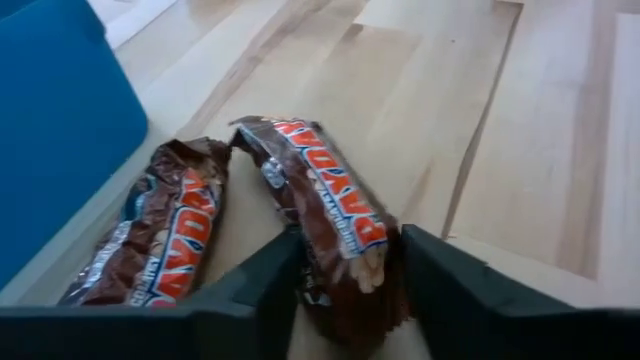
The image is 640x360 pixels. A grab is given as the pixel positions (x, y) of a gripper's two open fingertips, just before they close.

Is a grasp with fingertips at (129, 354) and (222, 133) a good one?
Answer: Yes

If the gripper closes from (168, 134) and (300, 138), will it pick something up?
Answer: No

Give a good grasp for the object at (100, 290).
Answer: [[103, 335], [249, 141]]

